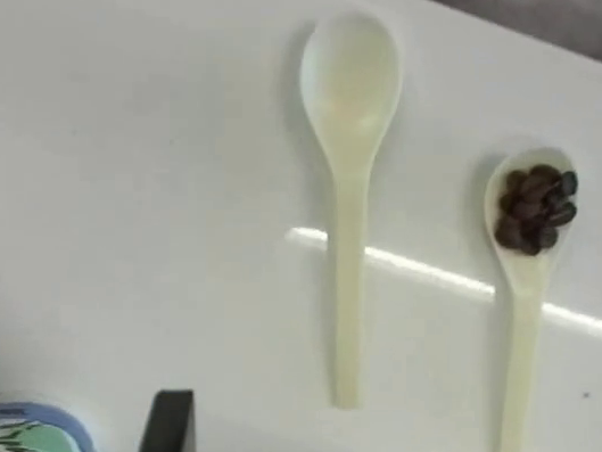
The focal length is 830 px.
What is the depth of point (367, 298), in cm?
32.2
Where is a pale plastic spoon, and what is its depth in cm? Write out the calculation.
Pixel: (348, 60)
Endpoints: (351, 14), (351, 407)
Size in pixels = 407 - 14 = 393 px
Real size: about 14.7 cm
Distance from the camera = focal length * real size / size in pixels = 830 * 14.7 / 393 = 31.0 cm
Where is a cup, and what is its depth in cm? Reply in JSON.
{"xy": [15, 448], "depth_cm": 26.1}
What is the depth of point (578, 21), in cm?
115.0
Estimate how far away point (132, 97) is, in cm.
29.6
